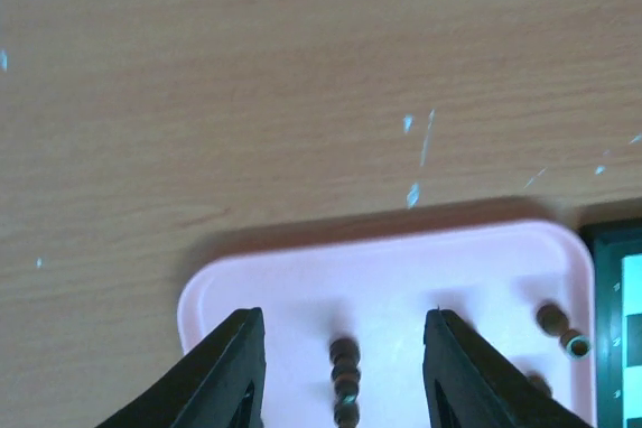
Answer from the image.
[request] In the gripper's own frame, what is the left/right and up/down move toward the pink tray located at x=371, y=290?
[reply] 0.5 inches right, 3.4 inches down
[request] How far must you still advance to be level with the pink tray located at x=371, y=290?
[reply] About 4.7 inches
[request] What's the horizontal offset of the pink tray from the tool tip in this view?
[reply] 0.5 inches right
